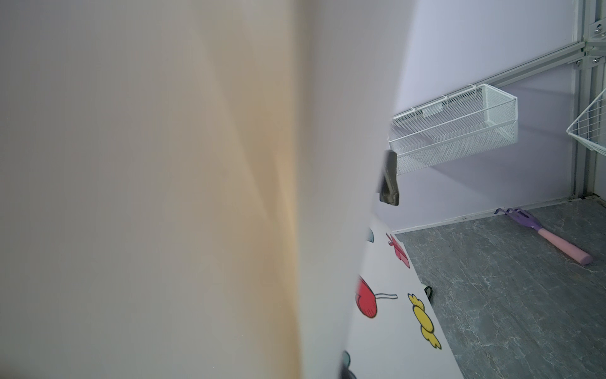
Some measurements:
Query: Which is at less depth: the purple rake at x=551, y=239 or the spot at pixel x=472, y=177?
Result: purple rake at x=551, y=239
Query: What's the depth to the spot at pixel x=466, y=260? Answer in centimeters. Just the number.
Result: 60.6
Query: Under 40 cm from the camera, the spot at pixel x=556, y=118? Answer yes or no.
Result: No
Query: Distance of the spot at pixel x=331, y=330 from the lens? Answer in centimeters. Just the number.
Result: 7.2
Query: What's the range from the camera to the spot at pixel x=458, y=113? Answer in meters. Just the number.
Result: 0.588
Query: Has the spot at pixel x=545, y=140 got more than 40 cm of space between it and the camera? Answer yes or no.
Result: Yes
